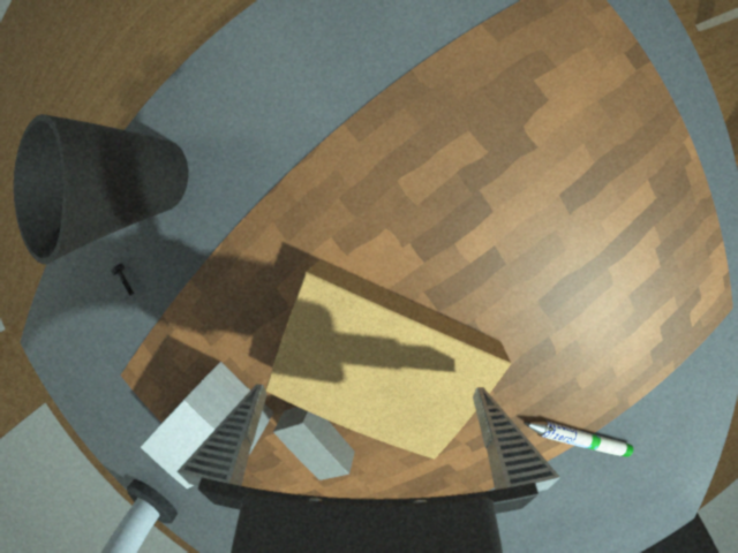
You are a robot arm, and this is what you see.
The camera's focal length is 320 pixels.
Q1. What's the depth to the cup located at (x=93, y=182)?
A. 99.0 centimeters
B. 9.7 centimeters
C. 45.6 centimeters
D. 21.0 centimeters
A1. B

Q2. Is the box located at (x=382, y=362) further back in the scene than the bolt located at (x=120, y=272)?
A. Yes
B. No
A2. B

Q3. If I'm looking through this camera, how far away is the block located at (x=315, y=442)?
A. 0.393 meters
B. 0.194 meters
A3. B

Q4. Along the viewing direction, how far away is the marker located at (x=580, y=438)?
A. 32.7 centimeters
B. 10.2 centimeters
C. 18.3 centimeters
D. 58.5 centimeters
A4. C

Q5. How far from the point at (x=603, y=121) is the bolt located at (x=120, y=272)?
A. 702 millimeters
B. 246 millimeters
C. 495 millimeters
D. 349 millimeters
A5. D

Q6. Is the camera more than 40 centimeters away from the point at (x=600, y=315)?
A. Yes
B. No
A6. B

